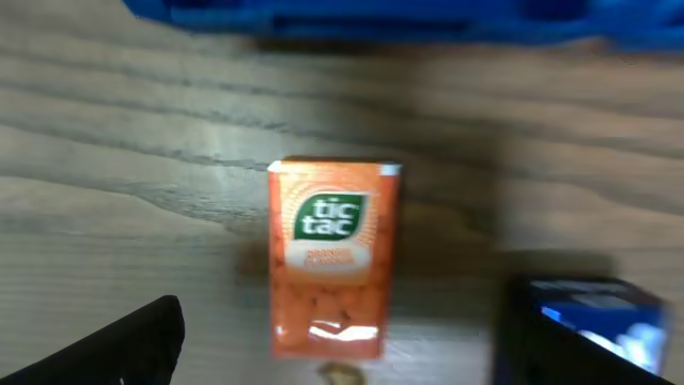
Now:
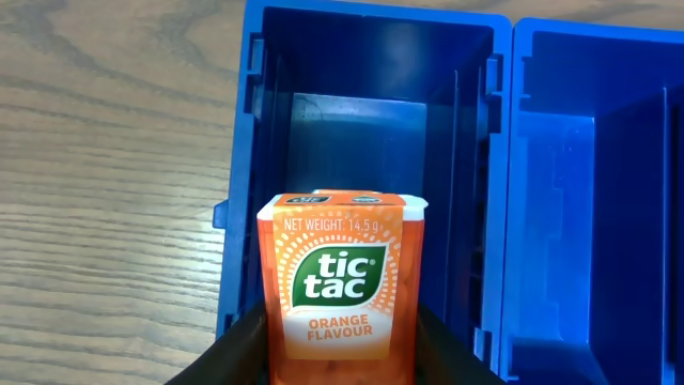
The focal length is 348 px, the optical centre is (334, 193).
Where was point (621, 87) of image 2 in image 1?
out of view
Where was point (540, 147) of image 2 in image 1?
out of view
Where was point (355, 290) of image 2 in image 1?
moved
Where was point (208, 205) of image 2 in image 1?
out of view
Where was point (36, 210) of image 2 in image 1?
out of view
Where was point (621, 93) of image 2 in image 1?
out of view
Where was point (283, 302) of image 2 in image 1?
moved
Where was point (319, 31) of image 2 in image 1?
out of view
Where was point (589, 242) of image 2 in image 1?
out of view
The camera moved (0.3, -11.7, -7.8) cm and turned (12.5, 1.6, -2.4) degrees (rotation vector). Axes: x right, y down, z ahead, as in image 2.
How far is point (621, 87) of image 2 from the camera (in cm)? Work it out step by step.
Same point in image 1: out of view, so can't triangulate
Depth ≈ 16.4 cm
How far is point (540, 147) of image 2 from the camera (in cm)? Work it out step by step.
Same point in image 1: out of view, so can't triangulate
Depth ≈ 20.7 cm
